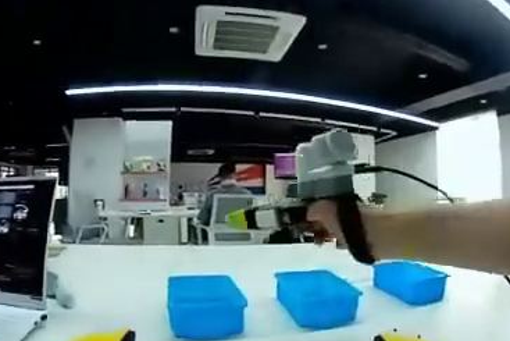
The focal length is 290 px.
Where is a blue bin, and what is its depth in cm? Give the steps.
Position in the image: (202, 315)
Edges: (168, 308), (245, 308)
Size in the image = 245 - 168 = 77 px
Actual size ≈ 11.3 cm
Distance from the camera = focal length * actual size / size in the image = 290 * 11.3 / 77 = 42.6 cm
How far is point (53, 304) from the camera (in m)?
0.455
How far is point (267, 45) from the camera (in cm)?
255.4
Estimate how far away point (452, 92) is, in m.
3.203
